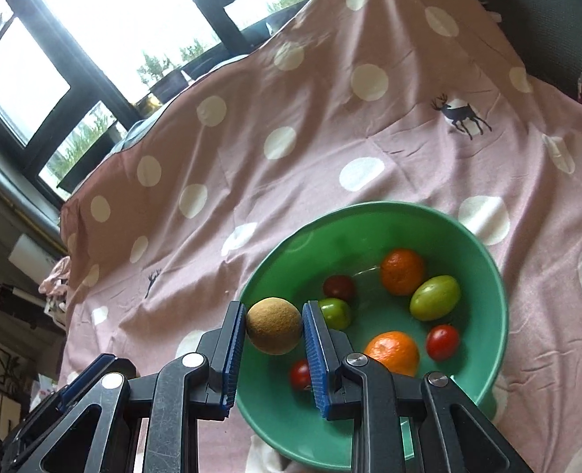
distance from camera to point (386, 384) (meters) = 0.066
farther target (point (440, 300), point (78, 167)) = point (78, 167)
closest between point (252, 119) and point (361, 124) = point (361, 124)
closer: point (85, 189) or point (360, 205) = point (360, 205)
